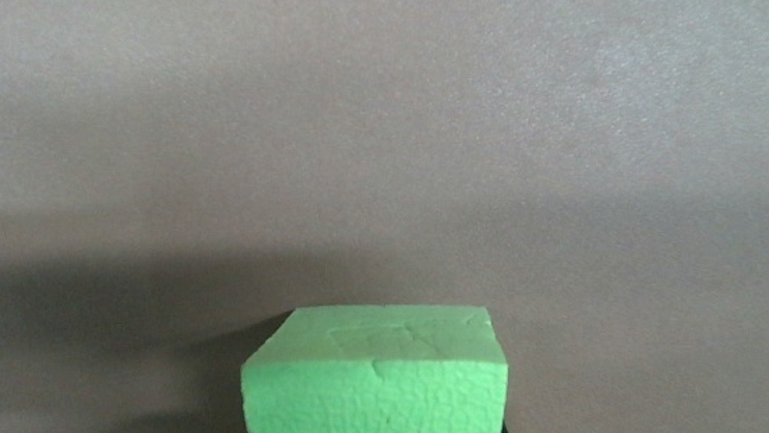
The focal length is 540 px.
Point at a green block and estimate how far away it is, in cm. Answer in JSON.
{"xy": [377, 404], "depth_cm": 11.5}
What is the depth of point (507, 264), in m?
0.175
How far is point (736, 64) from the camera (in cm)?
17.2
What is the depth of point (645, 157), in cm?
17.3
